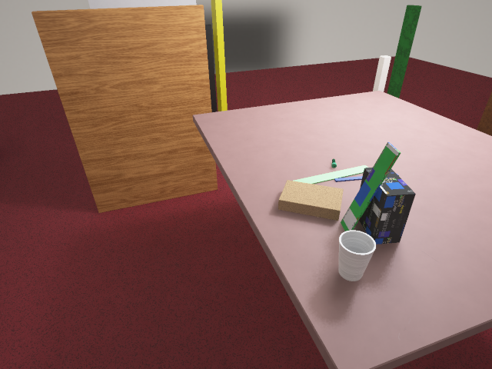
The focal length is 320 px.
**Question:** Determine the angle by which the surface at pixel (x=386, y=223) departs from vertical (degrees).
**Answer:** 0

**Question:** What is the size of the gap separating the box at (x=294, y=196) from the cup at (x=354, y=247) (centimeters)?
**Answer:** 13.2

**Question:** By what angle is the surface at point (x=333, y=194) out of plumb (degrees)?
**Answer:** 90

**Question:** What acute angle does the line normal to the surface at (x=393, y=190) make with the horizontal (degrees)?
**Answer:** 90

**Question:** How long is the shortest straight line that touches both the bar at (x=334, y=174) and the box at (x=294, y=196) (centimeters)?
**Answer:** 1.4

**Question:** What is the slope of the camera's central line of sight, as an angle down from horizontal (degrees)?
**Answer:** 33

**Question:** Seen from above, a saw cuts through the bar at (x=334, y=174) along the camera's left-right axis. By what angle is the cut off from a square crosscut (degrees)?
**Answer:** 71

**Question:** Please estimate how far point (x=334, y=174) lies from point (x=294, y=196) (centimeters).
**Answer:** 20.7

